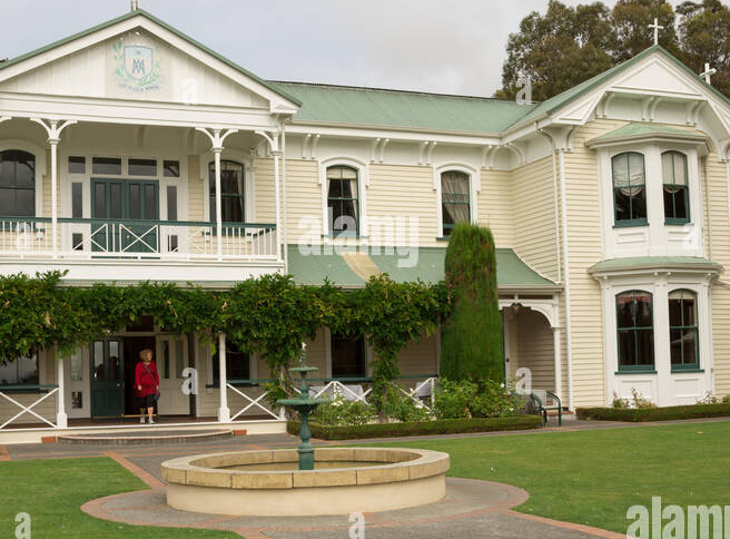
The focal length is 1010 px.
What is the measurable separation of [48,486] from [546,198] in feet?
57.4

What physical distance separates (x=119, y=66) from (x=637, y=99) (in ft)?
46.1

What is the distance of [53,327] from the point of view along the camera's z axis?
21.2m

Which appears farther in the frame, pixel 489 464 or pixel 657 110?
pixel 657 110

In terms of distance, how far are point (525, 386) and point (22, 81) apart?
15518mm

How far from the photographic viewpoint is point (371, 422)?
22050 mm

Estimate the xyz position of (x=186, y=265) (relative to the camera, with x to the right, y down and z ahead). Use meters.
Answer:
(-4.14, -0.09, 23.43)

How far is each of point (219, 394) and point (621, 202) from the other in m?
12.0

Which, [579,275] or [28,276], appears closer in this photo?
[28,276]

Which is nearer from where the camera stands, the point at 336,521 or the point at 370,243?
the point at 336,521

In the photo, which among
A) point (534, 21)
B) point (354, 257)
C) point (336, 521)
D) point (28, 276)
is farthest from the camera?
point (534, 21)

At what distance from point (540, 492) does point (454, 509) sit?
1829 millimetres

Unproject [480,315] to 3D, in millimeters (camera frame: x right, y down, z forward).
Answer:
(2756, 1107, 24205)

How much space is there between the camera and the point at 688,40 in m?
59.9

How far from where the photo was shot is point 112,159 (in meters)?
25.5

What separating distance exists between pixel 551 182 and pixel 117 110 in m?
11.7

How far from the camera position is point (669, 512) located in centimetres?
1057

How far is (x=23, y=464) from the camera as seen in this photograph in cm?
1676

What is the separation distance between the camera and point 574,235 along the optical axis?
27326 millimetres

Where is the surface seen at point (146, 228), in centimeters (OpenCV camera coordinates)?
(-516, -96, 2383)

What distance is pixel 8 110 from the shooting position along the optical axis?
22.4m

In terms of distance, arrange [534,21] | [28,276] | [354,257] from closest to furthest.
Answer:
[28,276] < [354,257] < [534,21]

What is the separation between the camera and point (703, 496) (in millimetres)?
11790
